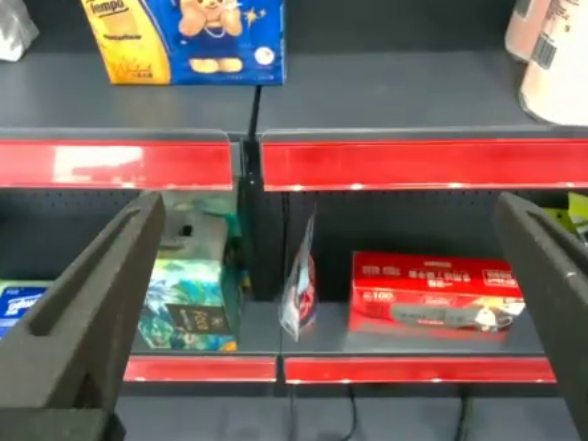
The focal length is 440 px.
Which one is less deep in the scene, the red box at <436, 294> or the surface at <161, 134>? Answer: surface at <161, 134>
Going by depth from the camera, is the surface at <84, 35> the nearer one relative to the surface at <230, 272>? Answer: Yes
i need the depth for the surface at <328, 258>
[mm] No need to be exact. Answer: 758
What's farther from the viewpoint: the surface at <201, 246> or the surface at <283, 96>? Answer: surface at <201, 246>
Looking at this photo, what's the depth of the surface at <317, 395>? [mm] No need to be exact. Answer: 946
